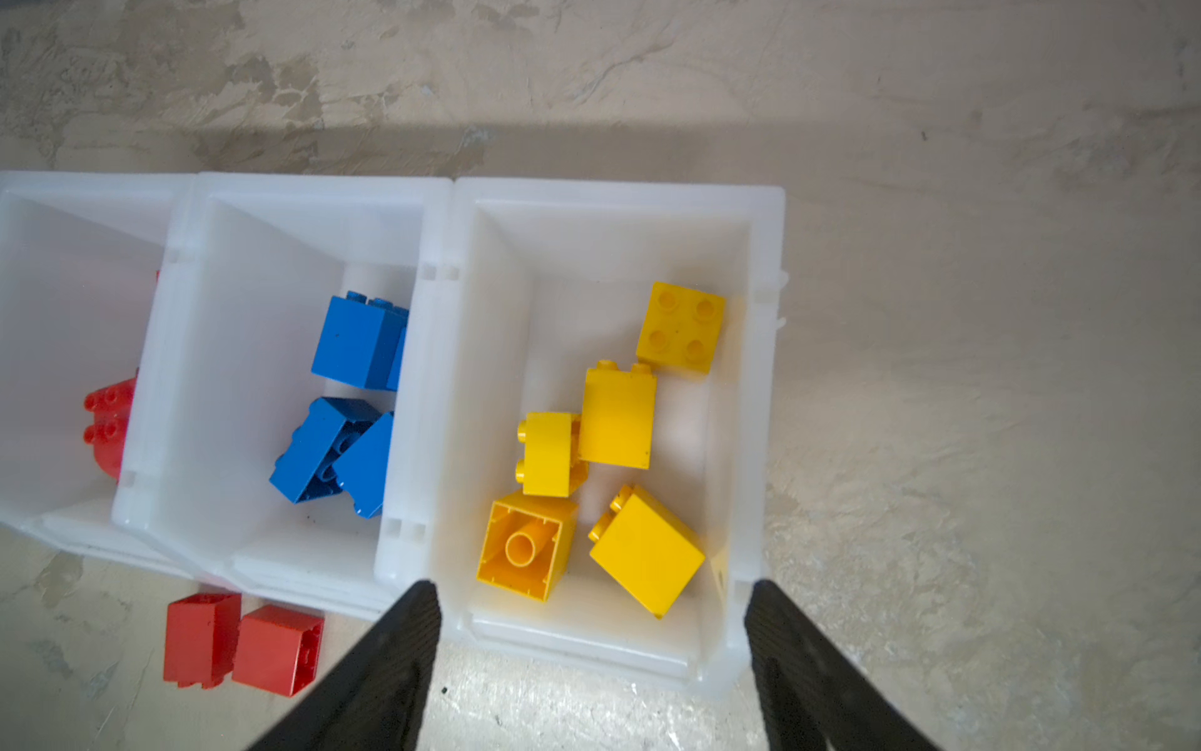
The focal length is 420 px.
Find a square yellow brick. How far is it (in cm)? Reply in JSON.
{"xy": [682, 326], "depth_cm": 17.9}
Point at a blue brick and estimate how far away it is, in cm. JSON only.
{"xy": [339, 420], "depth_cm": 21.0}
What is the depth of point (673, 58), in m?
0.238
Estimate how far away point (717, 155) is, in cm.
22.8
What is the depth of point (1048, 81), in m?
0.205
